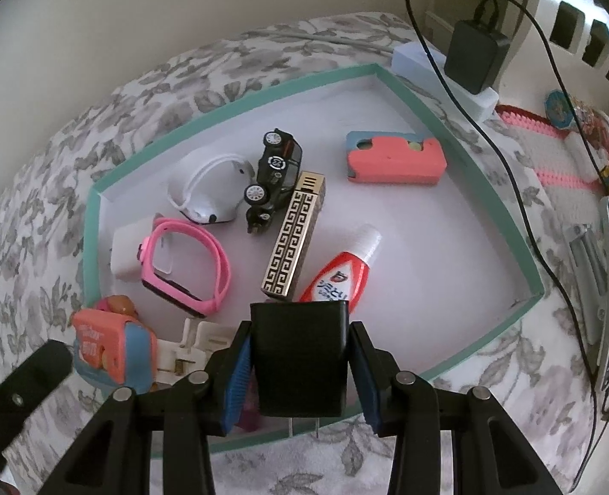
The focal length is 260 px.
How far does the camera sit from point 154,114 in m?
0.249

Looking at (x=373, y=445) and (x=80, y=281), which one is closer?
(x=373, y=445)

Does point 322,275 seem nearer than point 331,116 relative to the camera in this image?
Yes

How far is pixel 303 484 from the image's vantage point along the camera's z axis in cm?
11.7

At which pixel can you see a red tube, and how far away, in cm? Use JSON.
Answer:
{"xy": [343, 274], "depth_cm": 13.9}

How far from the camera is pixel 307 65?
9.61 inches

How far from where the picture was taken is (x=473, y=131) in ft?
0.633

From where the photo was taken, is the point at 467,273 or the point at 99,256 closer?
the point at 467,273

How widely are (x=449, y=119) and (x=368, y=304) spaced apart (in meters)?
0.191

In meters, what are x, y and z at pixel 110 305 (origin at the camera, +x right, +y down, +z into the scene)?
(-0.125, 0.036, 0.133)

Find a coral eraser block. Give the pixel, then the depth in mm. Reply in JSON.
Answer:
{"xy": [396, 158], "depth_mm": 162}

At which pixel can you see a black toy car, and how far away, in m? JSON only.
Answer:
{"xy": [274, 175], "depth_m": 0.156}

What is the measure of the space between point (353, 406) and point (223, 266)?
0.372ft

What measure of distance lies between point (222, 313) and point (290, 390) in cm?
8.0

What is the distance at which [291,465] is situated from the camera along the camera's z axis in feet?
0.403

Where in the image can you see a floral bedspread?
(37, 196)

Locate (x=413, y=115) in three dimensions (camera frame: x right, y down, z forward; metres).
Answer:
(0.091, -0.111, 0.188)

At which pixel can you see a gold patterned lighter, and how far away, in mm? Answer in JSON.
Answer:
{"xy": [295, 241], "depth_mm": 148}

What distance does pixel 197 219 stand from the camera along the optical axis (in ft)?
0.494

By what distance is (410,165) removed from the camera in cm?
16.1

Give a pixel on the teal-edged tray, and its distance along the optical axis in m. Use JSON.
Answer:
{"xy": [415, 100], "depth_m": 0.176}

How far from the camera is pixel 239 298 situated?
162 millimetres

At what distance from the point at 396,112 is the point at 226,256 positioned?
0.608 ft
